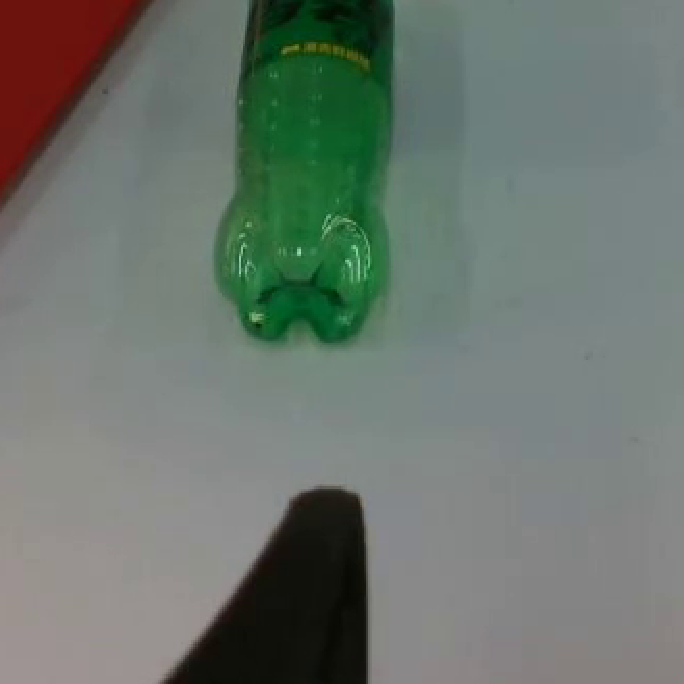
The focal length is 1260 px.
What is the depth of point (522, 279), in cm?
48.4
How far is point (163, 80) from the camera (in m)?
0.560
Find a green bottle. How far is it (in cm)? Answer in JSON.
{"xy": [300, 250], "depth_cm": 43.9}
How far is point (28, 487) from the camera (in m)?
0.434
